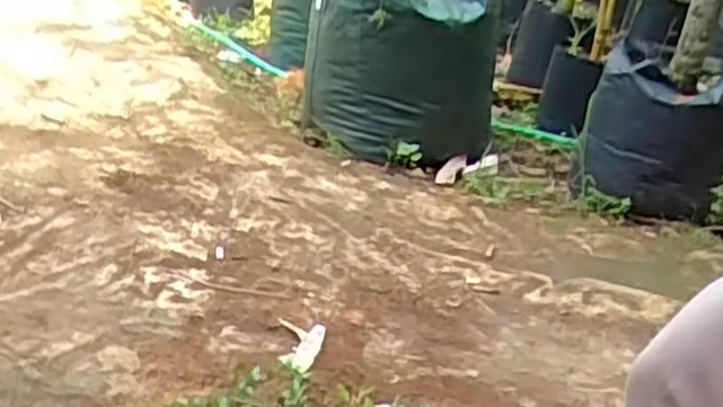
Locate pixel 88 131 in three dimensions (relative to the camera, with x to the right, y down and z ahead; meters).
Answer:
(-0.601, -0.159, 1.938)

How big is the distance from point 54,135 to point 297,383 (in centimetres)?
106.8

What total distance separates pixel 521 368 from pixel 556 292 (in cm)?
25.5

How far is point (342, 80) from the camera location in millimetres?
1989

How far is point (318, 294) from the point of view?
1344 millimetres

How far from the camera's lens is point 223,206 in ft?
5.278

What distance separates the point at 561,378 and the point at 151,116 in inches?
48.29

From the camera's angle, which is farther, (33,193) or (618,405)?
(33,193)

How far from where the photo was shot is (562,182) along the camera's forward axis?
1.948 m

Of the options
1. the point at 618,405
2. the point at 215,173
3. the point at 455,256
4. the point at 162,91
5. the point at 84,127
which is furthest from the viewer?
the point at 162,91

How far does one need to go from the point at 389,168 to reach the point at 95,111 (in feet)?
2.388

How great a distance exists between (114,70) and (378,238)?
1.121 m

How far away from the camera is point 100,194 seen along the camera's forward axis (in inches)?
63.19

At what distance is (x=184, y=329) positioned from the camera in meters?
1.214

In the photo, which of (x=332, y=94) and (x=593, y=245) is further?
(x=332, y=94)

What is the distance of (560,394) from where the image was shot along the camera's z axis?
3.855 ft

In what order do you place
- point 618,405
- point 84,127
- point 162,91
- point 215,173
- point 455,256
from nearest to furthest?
point 618,405 < point 455,256 < point 215,173 < point 84,127 < point 162,91

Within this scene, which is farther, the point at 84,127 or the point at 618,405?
the point at 84,127

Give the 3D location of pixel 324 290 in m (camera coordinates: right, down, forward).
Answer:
(-0.058, 0.136, 1.366)

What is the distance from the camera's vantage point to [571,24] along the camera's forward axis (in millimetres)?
2314

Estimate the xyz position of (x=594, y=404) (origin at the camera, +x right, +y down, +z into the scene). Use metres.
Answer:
(0.313, 0.269, 1.163)

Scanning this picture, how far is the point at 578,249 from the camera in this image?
1.604 meters

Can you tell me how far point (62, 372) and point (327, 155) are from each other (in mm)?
931
